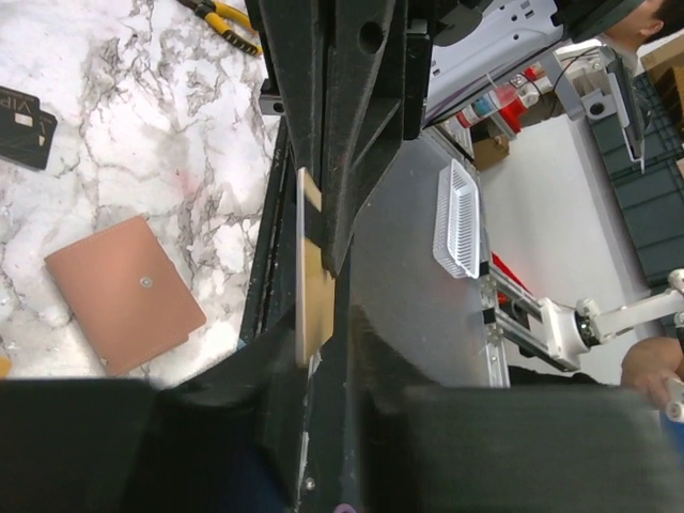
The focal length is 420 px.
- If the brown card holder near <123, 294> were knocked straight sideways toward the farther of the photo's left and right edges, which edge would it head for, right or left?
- Right
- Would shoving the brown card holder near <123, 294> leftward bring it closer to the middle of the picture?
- No
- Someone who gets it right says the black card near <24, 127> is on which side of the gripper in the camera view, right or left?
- Left
